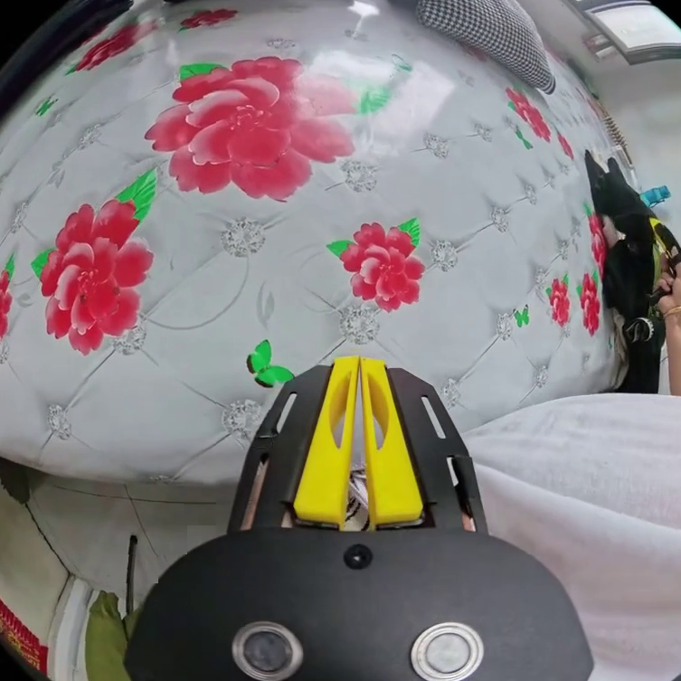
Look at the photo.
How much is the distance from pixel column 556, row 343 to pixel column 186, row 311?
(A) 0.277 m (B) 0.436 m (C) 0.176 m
(B) 0.436 m
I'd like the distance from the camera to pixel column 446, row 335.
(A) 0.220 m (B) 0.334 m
(A) 0.220 m
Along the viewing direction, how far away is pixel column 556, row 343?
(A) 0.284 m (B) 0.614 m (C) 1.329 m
(A) 0.284 m
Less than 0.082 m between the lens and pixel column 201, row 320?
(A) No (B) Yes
(A) No
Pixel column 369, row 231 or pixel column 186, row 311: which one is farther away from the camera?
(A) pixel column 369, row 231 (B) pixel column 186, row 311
(A) pixel column 369, row 231
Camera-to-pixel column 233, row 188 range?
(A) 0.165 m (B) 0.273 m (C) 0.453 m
(A) 0.165 m
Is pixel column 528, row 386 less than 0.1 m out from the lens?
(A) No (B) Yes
(A) No
